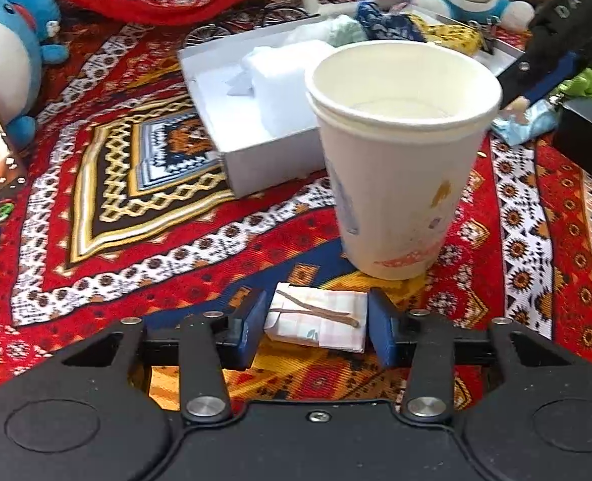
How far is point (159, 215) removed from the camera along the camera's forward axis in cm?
23.3

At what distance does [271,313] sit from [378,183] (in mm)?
64

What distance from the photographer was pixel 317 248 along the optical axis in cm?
20.0

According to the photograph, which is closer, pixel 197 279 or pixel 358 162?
pixel 358 162

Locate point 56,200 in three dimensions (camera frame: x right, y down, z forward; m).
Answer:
(-0.190, -0.027, 0.254)

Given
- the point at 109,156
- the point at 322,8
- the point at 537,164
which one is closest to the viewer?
the point at 537,164

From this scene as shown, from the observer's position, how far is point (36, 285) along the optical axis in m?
0.199

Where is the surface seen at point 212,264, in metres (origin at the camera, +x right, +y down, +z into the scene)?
(-0.045, 0.013, 0.200)

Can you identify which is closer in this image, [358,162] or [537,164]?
[358,162]

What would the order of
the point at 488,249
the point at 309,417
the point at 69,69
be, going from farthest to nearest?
1. the point at 69,69
2. the point at 488,249
3. the point at 309,417

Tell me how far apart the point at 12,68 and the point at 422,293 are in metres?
0.427

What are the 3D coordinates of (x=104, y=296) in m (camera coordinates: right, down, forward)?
(-0.108, 0.033, 0.192)

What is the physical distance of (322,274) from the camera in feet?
0.619

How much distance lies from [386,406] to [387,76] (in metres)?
0.144

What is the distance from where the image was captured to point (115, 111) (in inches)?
13.58

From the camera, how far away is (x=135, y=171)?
260 millimetres

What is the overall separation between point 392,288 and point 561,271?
0.097 meters

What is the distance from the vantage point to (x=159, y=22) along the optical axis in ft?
1.267

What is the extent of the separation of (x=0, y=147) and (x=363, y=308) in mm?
336

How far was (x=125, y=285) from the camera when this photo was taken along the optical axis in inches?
7.70

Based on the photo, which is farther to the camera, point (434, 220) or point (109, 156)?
point (109, 156)

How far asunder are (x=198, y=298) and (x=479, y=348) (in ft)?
0.452

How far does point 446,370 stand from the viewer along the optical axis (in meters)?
0.072
